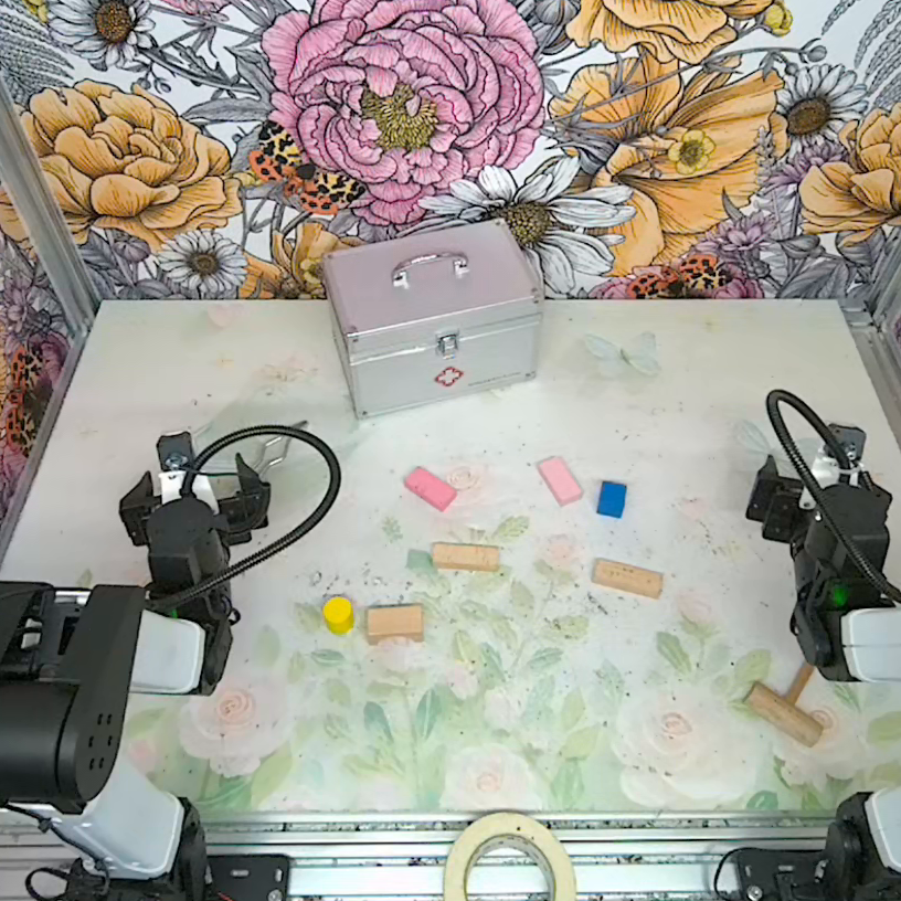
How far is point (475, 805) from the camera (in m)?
0.810
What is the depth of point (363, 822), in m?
0.816
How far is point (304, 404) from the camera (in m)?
1.116
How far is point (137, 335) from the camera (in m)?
1.191
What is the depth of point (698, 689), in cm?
88.5
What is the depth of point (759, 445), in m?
1.087
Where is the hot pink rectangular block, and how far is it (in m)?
(424, 485), 1.031 m
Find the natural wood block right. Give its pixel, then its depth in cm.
(645, 581), 94.7 cm
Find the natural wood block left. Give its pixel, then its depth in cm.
(447, 554), 96.7 cm
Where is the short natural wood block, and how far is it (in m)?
(401, 622), 0.902 m
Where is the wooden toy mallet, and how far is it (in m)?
(781, 711), 0.843 m
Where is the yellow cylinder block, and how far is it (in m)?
(338, 615), 0.905 m
